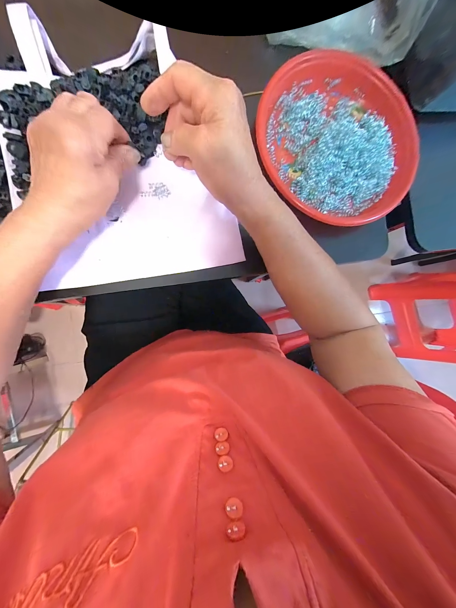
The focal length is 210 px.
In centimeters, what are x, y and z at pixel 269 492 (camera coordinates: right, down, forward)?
(3.0, 13.9, 15.6)

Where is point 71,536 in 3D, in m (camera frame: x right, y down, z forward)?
(-0.098, 0.146, 0.132)

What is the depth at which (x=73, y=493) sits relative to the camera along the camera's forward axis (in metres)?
0.153

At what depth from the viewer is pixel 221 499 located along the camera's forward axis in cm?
15.4

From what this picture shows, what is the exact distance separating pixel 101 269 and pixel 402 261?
1.372 m

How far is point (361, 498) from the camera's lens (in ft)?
0.473

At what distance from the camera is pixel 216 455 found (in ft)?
0.593

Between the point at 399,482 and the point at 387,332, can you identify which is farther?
the point at 387,332

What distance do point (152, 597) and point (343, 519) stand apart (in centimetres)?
11.9

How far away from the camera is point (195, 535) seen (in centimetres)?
13.6

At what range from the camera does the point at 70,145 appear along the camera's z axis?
0.570 ft

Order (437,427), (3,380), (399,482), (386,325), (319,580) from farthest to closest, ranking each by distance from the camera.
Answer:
1. (386,325)
2. (3,380)
3. (437,427)
4. (399,482)
5. (319,580)

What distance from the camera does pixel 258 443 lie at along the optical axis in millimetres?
177

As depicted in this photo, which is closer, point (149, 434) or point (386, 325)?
point (149, 434)

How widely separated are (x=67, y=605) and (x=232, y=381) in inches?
6.53

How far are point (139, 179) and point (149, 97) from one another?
0.096 metres

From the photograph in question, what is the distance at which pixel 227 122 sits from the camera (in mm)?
162

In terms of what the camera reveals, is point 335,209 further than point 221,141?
Yes

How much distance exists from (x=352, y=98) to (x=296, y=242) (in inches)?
11.02

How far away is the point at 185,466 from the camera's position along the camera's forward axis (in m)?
0.171

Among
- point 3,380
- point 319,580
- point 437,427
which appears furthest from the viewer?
point 3,380

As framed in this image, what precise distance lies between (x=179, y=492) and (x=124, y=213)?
29.4cm

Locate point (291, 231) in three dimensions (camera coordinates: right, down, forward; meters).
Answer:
(0.065, -0.073, 0.215)
